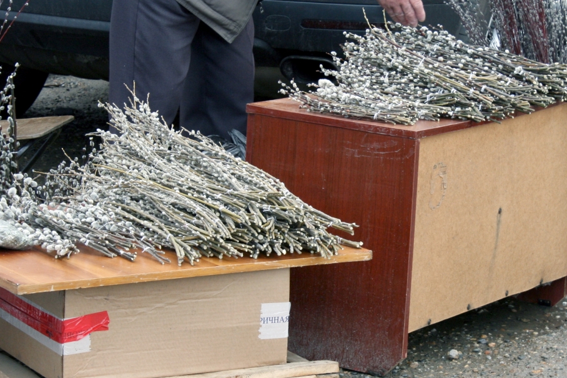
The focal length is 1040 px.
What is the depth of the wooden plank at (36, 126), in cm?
456.4
